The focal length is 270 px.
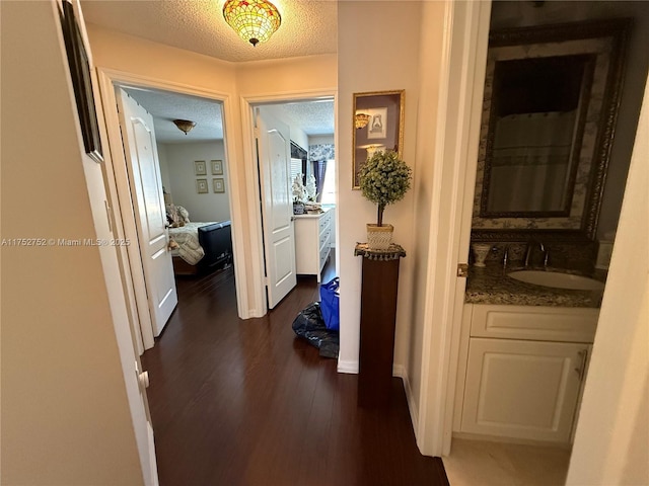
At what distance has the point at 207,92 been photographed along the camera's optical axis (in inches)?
84.9

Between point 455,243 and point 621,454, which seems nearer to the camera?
point 621,454

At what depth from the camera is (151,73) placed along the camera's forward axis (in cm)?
193

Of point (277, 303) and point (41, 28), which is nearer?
point (41, 28)

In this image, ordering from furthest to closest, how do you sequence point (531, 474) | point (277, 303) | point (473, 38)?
point (277, 303) → point (531, 474) → point (473, 38)

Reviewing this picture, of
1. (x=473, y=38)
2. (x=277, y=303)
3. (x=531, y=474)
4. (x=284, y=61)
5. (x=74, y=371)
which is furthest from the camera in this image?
(x=277, y=303)

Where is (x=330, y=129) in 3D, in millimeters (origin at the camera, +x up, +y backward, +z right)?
(2118, -4969, 104)

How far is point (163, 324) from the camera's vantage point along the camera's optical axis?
2496 millimetres

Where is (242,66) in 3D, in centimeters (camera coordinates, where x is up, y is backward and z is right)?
(148, -224, -68)

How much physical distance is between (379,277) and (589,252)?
1.16m

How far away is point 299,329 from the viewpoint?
7.55 feet

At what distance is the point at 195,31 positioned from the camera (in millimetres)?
1799

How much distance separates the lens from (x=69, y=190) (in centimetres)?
61

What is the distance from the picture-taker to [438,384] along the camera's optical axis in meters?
1.23

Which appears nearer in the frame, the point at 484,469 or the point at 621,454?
the point at 621,454

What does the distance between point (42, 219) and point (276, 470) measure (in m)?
1.34

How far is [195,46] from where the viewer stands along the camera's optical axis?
6.44 feet

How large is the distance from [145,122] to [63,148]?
226 centimetres

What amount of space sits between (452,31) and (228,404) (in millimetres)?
2105

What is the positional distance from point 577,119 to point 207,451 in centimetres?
252

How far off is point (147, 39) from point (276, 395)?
2.56 metres

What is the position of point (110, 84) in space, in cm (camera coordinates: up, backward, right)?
(107, -180, -144)

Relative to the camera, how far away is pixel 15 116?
0.53 m
